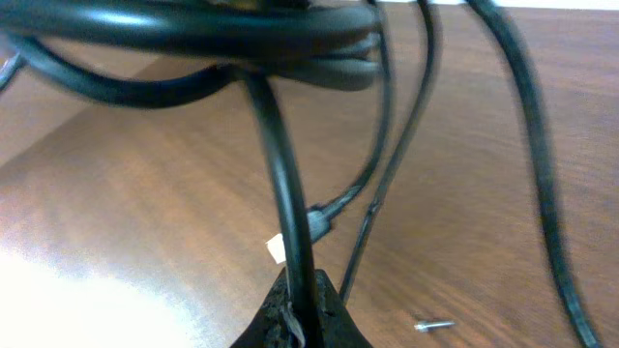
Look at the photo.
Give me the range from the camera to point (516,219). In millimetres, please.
around 237mm

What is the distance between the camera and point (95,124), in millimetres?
around 624mm

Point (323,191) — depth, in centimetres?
around 31.8cm

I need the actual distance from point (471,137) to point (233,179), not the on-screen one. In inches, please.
around 10.3in

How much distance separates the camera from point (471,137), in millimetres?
around 302mm

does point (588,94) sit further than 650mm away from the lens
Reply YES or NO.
NO

